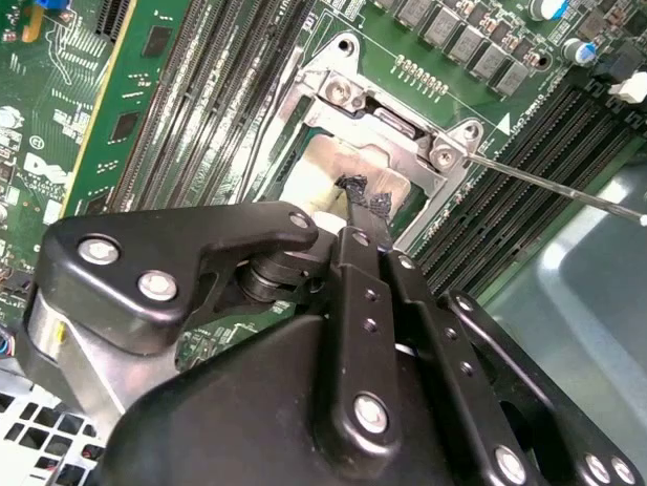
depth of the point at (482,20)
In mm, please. roughly 136 mm
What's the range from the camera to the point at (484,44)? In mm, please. roughly 134 mm
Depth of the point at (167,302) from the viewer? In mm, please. roughly 67 mm
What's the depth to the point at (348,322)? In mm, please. roughly 80 mm
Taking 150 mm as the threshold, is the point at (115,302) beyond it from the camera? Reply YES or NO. NO
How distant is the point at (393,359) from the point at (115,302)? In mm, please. roughly 48 mm
